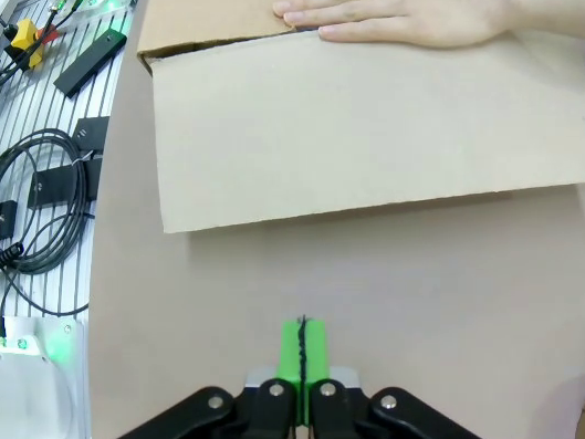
If I'm looking through this camera, how far away is point x=554, y=288? Use cm. Roughly is fine. Use a full sentence.
Point x=554, y=288 sits 27 cm from the camera.

which is deeper point x=219, y=375 or point x=504, y=135
Use a full sentence.
Comparing how far point x=219, y=375 and point x=504, y=135 are from the camera, the farther is point x=219, y=375.

distance from camera to point x=171, y=395? Use cm. Roughly is fine. Use a full sentence.
From the lens, point x=171, y=395 is about 28 cm away.

How far is point x=165, y=111 from me, looking through this camera? Use cm. Roughly is fine. Use a full sentence.
In camera coordinates, point x=165, y=111 has a depth of 26 cm.

Give me the range from the camera to point x=119, y=379. Use cm. Roughly is fine. Use a full sentence.
The camera sees point x=119, y=379 at a depth of 29 cm.

